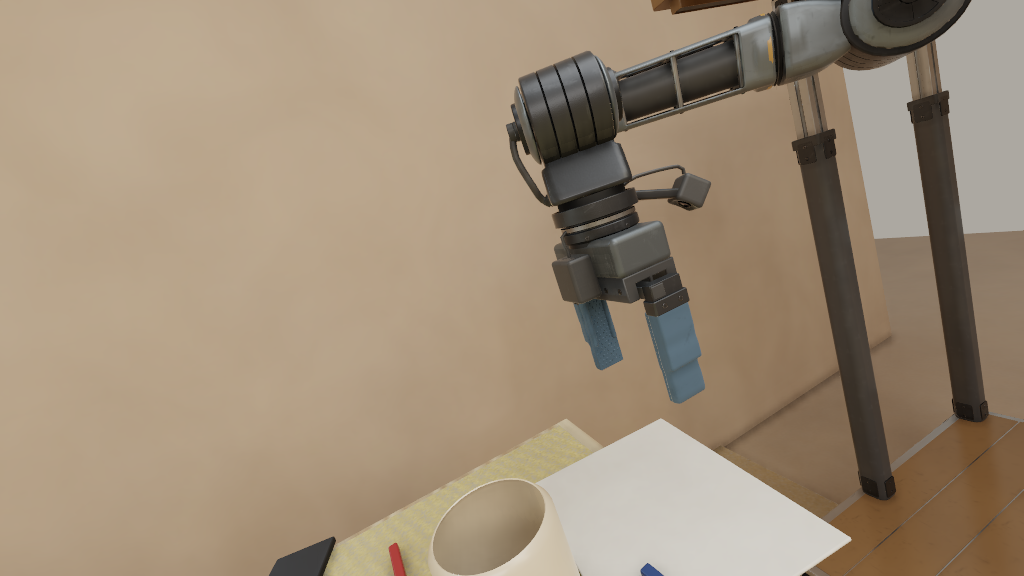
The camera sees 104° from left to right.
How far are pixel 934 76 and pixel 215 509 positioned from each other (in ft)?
6.37

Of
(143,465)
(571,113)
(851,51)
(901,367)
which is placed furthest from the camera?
(901,367)

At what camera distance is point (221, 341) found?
92.5 centimetres

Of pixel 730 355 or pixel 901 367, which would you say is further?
pixel 901 367

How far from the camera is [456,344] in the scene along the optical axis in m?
1.11

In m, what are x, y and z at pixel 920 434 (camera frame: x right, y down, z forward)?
(1.271, 0.456, 1.248)

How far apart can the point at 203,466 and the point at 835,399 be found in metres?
2.03

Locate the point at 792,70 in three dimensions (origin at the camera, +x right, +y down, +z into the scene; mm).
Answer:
(360, -279, 515)

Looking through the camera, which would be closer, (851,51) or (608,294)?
(608,294)

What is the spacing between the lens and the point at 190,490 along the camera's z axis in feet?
3.01

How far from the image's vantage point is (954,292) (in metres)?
1.00

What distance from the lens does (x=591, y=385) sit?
4.166 feet

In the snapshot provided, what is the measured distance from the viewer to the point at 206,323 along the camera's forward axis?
35.97 inches

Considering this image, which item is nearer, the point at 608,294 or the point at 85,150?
the point at 608,294

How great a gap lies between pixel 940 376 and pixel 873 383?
94.9 cm

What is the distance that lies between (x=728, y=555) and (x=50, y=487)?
1261 mm

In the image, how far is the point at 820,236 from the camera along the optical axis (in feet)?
2.79

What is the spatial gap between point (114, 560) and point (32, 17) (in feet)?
3.72

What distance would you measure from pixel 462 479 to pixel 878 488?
1023 mm

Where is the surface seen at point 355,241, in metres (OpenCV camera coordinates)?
(-0.395, -0.117, 1.013)

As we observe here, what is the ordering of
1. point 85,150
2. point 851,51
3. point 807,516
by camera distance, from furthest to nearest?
point 85,150 → point 851,51 → point 807,516

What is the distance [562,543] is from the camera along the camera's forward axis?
26.0 cm

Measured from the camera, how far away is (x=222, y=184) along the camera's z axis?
0.91 meters
